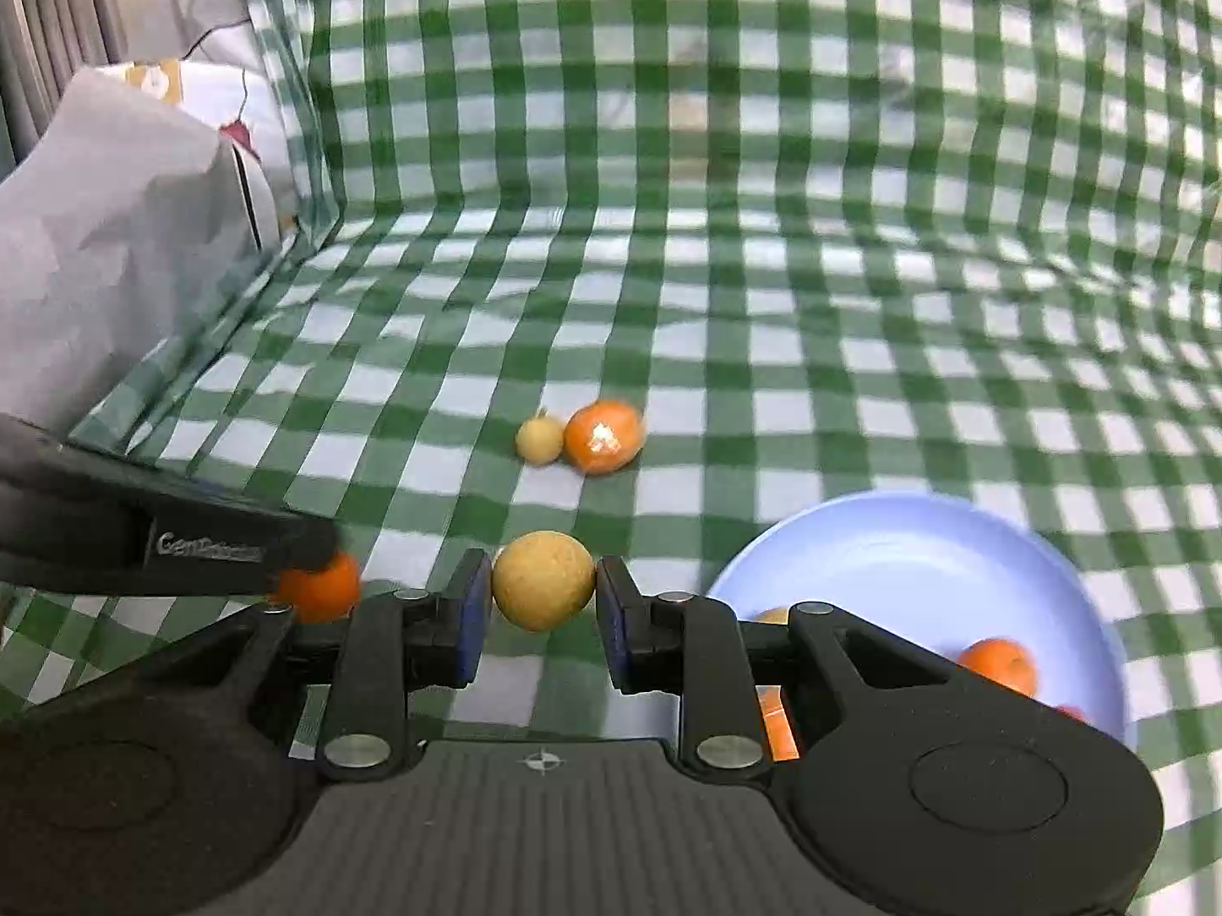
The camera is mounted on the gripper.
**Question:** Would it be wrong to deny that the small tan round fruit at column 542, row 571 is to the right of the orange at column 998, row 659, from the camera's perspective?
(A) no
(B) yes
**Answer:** A

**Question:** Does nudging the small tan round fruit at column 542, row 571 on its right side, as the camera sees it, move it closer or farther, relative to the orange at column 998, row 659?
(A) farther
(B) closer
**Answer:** A

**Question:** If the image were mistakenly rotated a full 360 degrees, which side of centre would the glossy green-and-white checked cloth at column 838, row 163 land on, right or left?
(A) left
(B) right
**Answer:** B

